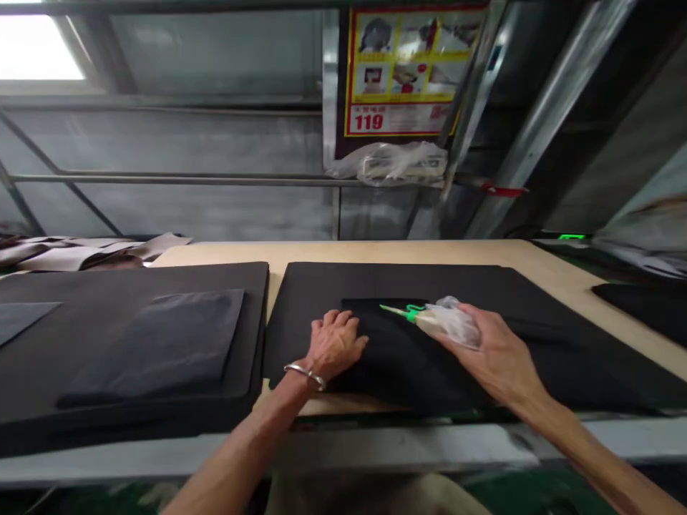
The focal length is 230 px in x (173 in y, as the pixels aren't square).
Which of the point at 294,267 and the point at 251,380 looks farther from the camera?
the point at 294,267

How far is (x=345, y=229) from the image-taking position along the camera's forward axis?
5.641 feet

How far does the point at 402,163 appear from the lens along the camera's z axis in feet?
2.481

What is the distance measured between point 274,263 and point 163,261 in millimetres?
323

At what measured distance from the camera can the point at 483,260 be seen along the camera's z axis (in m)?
0.725

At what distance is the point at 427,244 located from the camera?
0.818 meters

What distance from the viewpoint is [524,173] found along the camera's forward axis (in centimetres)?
97.9

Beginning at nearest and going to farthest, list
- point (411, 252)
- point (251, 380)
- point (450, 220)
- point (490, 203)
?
point (251, 380) < point (411, 252) < point (490, 203) < point (450, 220)

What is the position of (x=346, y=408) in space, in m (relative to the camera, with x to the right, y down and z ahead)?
(0.002, 0.263, 0.302)

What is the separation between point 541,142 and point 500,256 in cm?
61.0

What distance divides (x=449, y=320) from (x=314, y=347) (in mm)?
194

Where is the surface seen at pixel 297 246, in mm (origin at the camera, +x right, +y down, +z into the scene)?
(-166, -51, 791)

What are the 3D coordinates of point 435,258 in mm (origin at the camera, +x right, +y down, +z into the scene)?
(270, 5, 718)

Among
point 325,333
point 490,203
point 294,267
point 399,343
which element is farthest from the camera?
point 490,203

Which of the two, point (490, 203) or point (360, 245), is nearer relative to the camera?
point (360, 245)

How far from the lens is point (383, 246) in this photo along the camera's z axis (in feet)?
2.617

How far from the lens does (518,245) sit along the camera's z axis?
33.89 inches

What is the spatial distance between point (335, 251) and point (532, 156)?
0.878 meters

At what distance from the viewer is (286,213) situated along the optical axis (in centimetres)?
155.0

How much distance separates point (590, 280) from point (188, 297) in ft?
3.077

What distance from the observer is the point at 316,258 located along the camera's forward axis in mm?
687

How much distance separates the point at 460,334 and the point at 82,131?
236.7 centimetres
